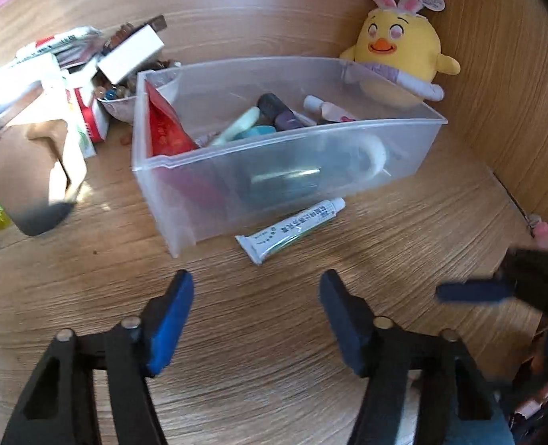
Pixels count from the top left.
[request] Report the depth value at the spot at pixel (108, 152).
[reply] 22.0 centimetres
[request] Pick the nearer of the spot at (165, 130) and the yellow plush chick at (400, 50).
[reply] The spot at (165, 130)
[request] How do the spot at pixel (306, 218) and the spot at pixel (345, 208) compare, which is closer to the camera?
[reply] The spot at pixel (306, 218)
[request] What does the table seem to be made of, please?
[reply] The table seems to be made of wood, or something with a wood-grain finish.
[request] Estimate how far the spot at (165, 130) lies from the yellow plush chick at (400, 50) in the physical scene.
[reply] 33.4 centimetres
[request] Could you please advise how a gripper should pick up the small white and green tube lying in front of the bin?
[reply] Close the fingers gently across its narrow sides near the middle, taking care not to bump the bin beside it.
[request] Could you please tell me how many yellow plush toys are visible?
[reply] One plush toy.
